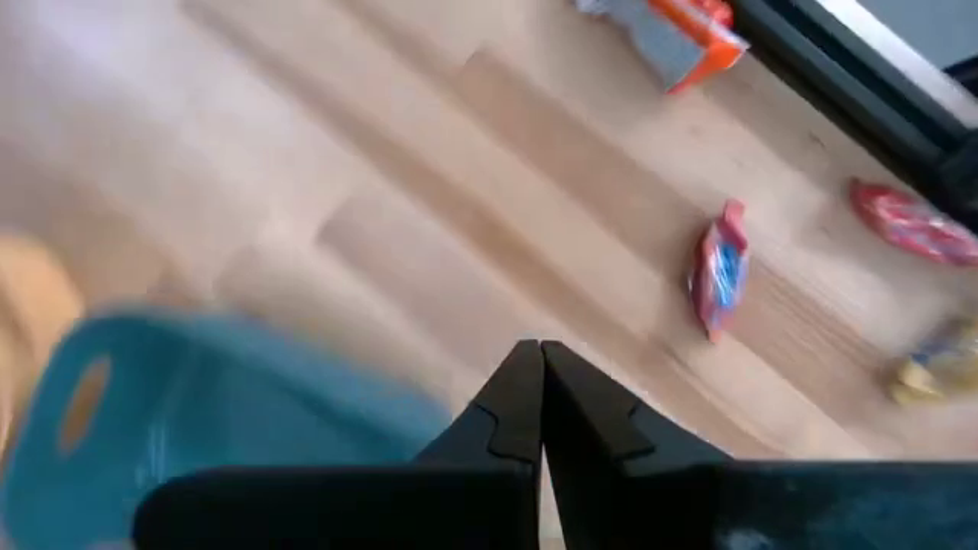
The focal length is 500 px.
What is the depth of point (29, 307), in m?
0.224
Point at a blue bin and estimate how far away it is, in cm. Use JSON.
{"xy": [200, 399], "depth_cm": 22.3}
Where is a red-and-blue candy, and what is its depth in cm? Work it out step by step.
Pixel: (718, 268)
Endpoints: (706, 332), (736, 201)
Size in the image = √((736 - 706)² + (332 - 201)²) = 134 px
Real size ≈ 5.8 cm
Depth = focal length · real size / size in the image = 500 · 5.8 / 134 = 21.6 cm
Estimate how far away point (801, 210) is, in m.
0.215
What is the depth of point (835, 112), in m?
0.209
